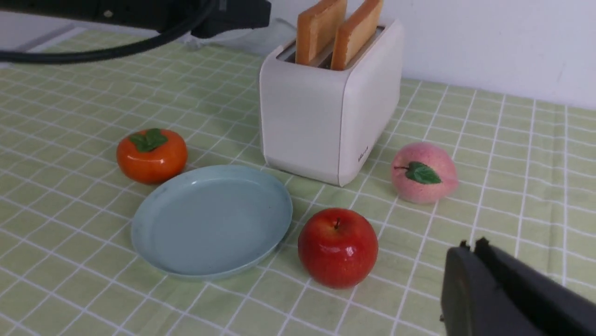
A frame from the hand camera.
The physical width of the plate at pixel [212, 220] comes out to 7 inches.
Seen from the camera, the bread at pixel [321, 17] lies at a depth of 18 inches.
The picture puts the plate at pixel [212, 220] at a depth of 20 inches.
